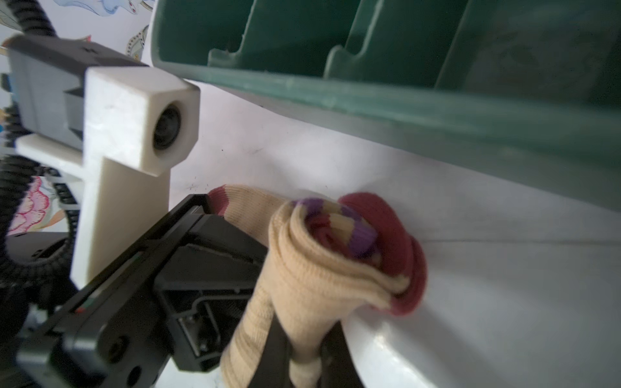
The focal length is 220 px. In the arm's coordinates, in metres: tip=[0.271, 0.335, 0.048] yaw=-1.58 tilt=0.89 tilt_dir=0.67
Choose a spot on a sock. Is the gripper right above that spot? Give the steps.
Sock: pixel (305, 291)
Spot straight below the gripper: (301, 308)
Offset right in the image ≈ 0.022 m
Offset up in the image ≈ 0.015 m
Image right, in the arm's axes = (cos(yaw), sin(yaw)) = (cos(-1.58), sin(-1.58)) = (-0.009, -1.000)
Image up, in the arm's axes = (-sin(yaw), cos(yaw)) = (1.000, -0.009)
Move = offset right * image right + offset up * image up = 0.022 * (-0.009, -1.000) + 0.015 * (1.000, -0.009) = (0.015, -0.022) m
Target = tip + move = (0.271, 0.335) + (0.015, -0.022) = (0.286, 0.313) m
Length of the move = sqrt(0.015^2 + (-0.022)^2) = 0.027 m
Lined up (within 0.02 m)? 0.027 >= 0.02, so no
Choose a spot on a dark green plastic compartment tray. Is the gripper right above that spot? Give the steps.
Dark green plastic compartment tray: pixel (346, 65)
Spot straight below the gripper: (301, 308)
Offset right in the image ≈ 0.041 m
Offset up in the image ≈ 0.071 m
Image right, in the arm's axes = (cos(yaw), sin(yaw)) = (cos(-1.58), sin(-1.58)) = (-0.009, -1.000)
Image up, in the arm's axes = (-sin(yaw), cos(yaw)) = (1.000, -0.009)
Move = offset right * image right + offset up * image up = 0.041 * (-0.009, -1.000) + 0.071 * (1.000, -0.009) = (0.071, -0.042) m
Target = tip + move = (0.271, 0.335) + (0.071, -0.042) = (0.342, 0.293) m
Length of the move = sqrt(0.071^2 + (-0.042)^2) = 0.082 m
Lined up (within 0.02 m)? 0.082 >= 0.02, so no
